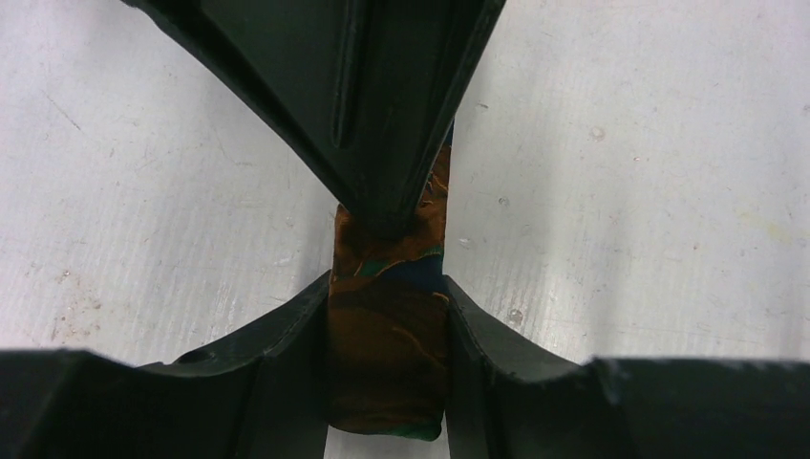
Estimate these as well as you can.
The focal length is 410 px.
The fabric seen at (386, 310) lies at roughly 11.6 centimeters from the camera.
